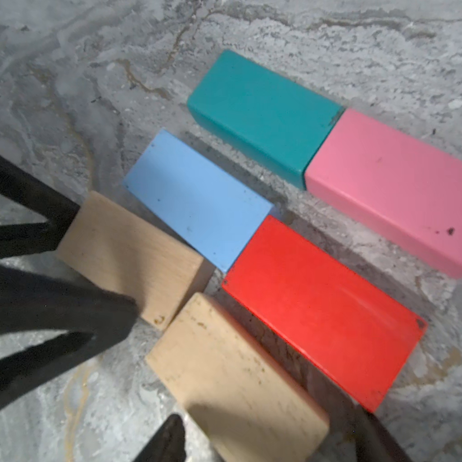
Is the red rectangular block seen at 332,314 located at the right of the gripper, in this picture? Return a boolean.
True
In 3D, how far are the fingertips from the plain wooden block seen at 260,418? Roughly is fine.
0.01 metres
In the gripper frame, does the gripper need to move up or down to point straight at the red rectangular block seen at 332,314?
Up
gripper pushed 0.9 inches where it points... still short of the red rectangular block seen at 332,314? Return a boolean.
False
